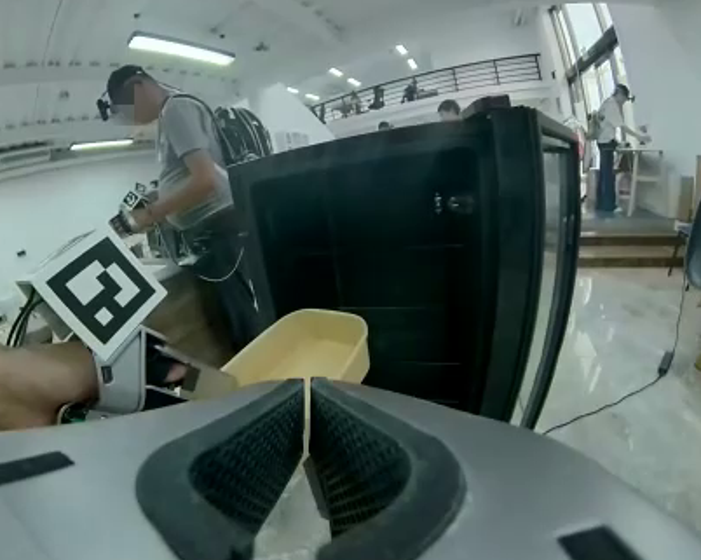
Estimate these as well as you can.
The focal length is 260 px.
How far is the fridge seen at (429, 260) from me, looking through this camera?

0.437 m

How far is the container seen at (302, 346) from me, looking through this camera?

0.308 m

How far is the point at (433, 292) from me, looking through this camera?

0.465 m

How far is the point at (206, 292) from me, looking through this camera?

1.128 m

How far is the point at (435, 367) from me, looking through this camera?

0.478 m

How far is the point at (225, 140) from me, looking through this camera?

0.928 m

